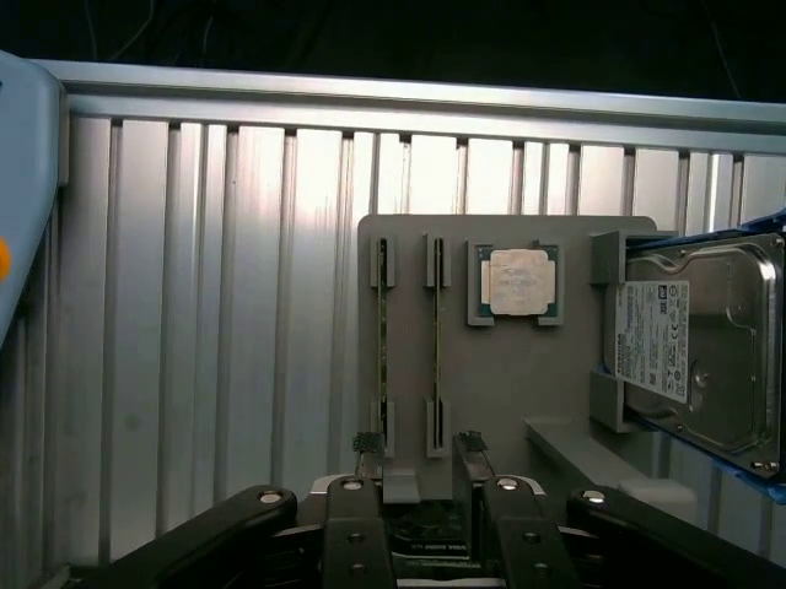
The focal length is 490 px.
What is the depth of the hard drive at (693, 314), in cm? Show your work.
Real size ~ 9.9 cm
Opposite edges: (693, 443), (694, 241)
Size in pixels = sqrt((694 - 693)**2 + (443 - 241)**2) = 202 px
Distance from the camera = focal length * real size / size in pixels = 490 * 9.9 / 202 = 24.0 cm
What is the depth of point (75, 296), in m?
0.33
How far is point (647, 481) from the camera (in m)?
0.21
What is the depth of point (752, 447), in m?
0.20
